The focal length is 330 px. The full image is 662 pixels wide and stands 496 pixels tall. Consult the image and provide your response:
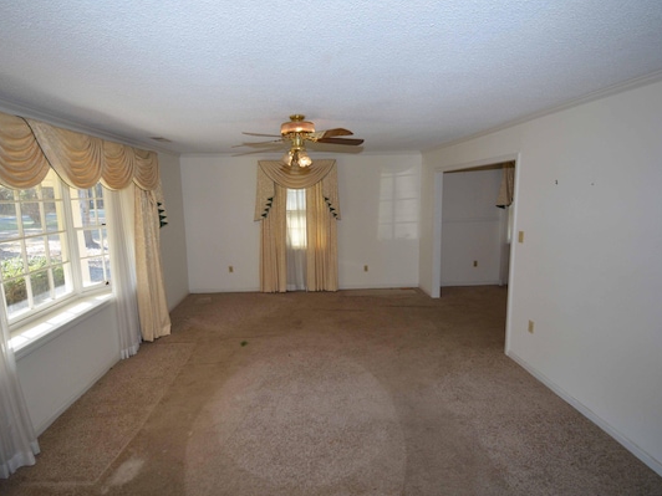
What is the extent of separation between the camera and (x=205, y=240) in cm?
539

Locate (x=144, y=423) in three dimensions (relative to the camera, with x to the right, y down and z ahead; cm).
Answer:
(-140, 131, 238)

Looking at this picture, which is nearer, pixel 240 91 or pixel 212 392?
pixel 240 91

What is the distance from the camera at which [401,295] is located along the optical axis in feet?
17.8

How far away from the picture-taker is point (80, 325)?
2665mm

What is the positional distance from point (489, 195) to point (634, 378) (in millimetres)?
4122

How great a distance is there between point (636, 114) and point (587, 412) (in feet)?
6.84

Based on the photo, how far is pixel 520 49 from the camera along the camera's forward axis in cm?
150

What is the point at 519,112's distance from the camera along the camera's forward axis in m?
2.76

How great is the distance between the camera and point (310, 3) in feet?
3.46

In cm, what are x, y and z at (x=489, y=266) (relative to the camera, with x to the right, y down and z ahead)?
(281, 33, 609)

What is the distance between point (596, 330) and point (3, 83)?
4.04 m

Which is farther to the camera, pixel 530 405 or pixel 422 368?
pixel 422 368

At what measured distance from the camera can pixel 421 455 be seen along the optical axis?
2.16 m

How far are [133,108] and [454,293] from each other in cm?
508

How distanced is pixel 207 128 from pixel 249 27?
202 centimetres

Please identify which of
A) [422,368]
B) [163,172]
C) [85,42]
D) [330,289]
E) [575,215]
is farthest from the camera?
[330,289]

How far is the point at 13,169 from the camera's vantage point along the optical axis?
1.85 meters

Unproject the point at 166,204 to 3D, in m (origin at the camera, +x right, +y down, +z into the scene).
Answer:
(-2.37, -0.62, 4.54)

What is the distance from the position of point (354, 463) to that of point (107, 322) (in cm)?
259

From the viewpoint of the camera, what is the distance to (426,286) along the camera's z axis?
218 inches

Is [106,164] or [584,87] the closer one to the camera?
[584,87]

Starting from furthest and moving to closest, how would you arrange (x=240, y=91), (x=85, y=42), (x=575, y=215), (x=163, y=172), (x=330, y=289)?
1. (x=330, y=289)
2. (x=163, y=172)
3. (x=575, y=215)
4. (x=240, y=91)
5. (x=85, y=42)
